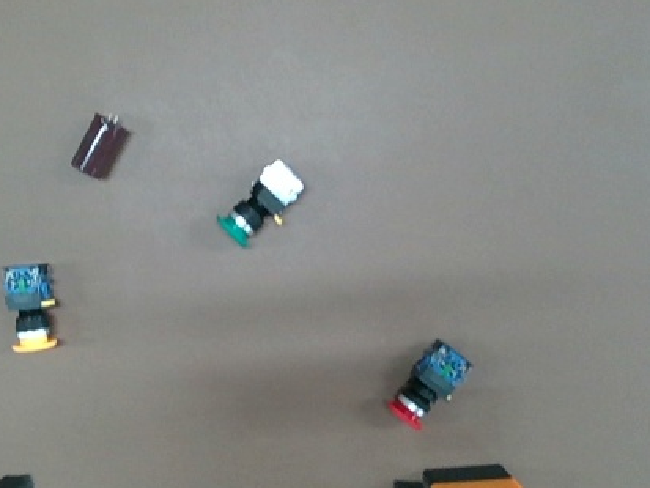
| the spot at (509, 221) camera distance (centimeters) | 57.4 |
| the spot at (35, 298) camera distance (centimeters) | 51.8 |
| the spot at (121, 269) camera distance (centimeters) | 55.1 |
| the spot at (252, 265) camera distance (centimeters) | 55.9 |
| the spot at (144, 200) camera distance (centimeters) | 54.8 |
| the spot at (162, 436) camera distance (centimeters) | 56.5 |
